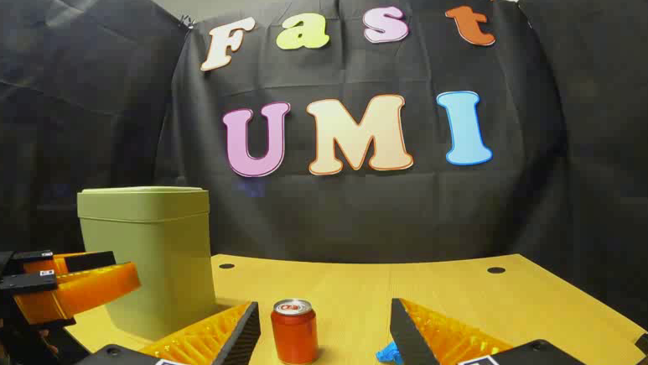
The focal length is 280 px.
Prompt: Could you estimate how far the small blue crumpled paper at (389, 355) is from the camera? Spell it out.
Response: twenty-eight centimetres

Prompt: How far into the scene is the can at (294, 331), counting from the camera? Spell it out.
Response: twenty-seven centimetres

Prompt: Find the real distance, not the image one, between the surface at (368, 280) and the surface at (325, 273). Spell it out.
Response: thirteen centimetres

